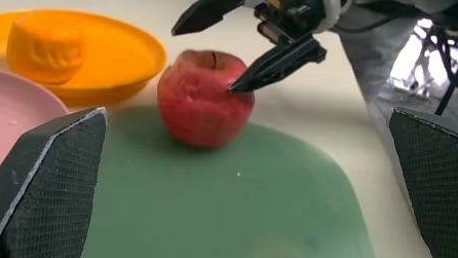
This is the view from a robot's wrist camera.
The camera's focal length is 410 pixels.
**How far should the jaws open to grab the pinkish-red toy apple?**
0.075 meters

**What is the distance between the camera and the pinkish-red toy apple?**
0.304 meters

